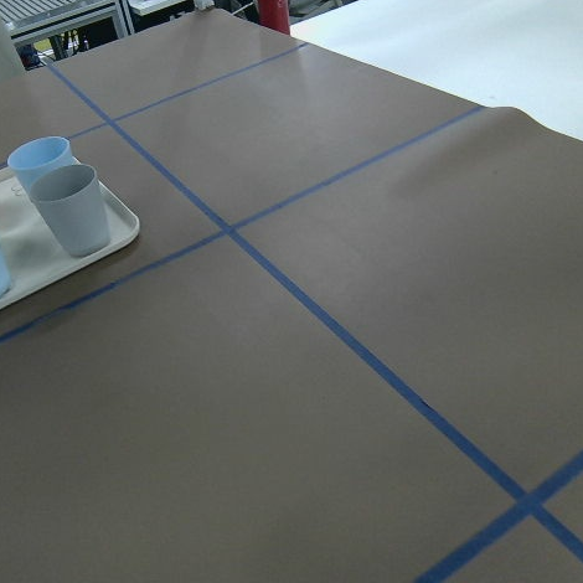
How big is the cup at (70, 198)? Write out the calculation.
Real size ~ 10.0 cm
Opposite edges: (56, 170), (95, 249)
Size in the image = sqrt((95 - 56)**2 + (249 - 170)**2) = 88 px
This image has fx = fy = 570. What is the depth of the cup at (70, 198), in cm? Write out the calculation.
Distance = focal length * real size / size in the image = 570 * 10.0 / 88 = 64.8 cm
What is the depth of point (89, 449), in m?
0.459
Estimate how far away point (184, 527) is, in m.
0.396
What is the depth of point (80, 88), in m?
1.076
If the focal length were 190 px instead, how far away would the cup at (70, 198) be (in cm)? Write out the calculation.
Distance = focal length * real size / size in the image = 190 * 10.0 / 88 = 21.6 cm
